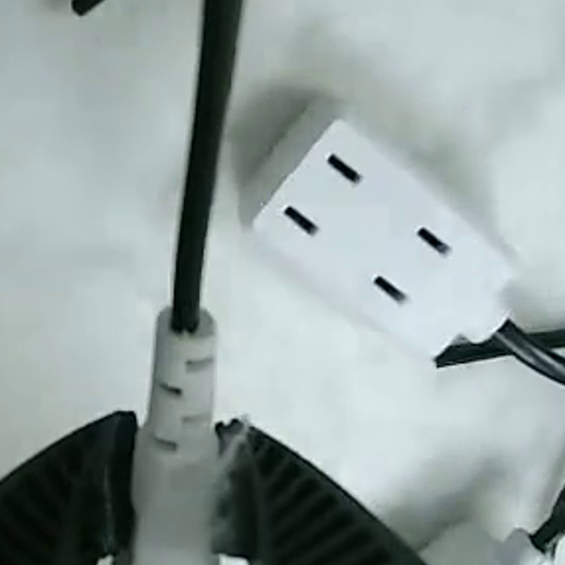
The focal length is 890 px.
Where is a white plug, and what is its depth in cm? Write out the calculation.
Pixel: (350, 214)
Edge pixels: (269, 160), (502, 320)
Span in the image = √((502 - 269)² + (320 - 160)²) = 283 px
Real span ≈ 5.5 cm
Depth = focal length · real span / span in the image = 890 · 5.5 / 283 = 17.3 cm
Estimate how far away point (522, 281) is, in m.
0.186
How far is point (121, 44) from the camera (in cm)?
16.8
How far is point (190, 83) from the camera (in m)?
0.171
